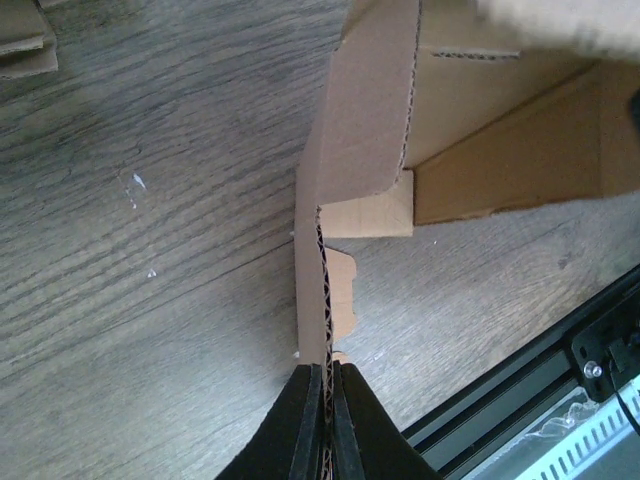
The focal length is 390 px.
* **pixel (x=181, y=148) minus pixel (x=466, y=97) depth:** 6.9 cm
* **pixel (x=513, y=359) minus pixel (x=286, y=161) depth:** 5.4 cm
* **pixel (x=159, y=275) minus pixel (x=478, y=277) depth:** -6.8 cm
